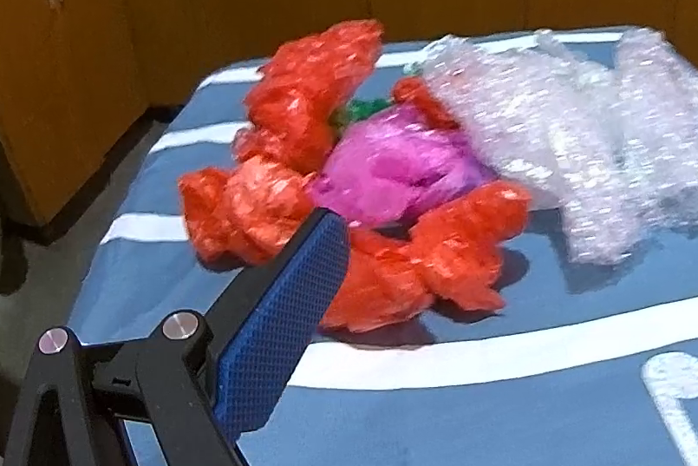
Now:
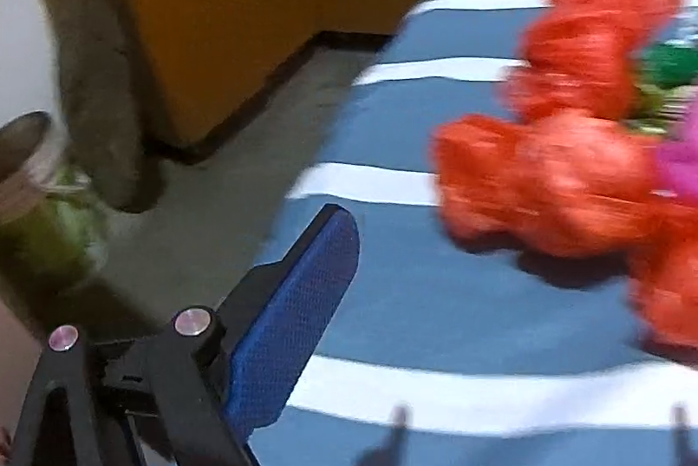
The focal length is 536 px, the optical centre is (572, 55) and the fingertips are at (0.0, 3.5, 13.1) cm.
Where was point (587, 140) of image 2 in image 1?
[256, 178]
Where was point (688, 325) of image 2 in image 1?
[337, 313]
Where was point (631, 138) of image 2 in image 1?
[287, 175]
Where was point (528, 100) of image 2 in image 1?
[244, 153]
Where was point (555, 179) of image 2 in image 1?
[239, 208]
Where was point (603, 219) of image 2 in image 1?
[275, 236]
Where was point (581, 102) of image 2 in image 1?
[281, 152]
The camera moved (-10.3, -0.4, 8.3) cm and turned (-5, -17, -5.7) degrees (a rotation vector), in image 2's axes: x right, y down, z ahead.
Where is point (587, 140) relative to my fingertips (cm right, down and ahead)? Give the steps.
Same point in image 1: (256, 178)
Lens distortion: too large to triangulate
Estimated depth ~ 22.3 cm
Right of the camera = (x - centre x) * depth / focal length = (587 - 572) * 22.3 / 536 = 0.6 cm
Down from the camera = (y - centre y) * depth / focal length = (140 - 55) * 22.3 / 536 = 3.5 cm
From the fingertips = (right, down, depth) - fingertips = (0.6, 3.5, 22.3) - (0.0, 3.5, 13.1) = (0.6, 0.0, 9.2) cm
Would closing now pinch that exact spot? no
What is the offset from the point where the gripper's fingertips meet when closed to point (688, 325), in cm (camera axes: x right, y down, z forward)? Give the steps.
Same point in image 1: (337, 313)
Lens distortion: too large to triangulate
Estimated depth ~ 17.9 cm
Right of the camera ~ 4.3 cm
Down from the camera ~ 10.1 cm
From the fingertips = (right, down, depth) - fingertips = (4.3, 10.1, 17.9) - (0.0, 3.5, 13.1) = (4.3, 6.6, 4.8) cm
Would closing now pinch that exact spot? no
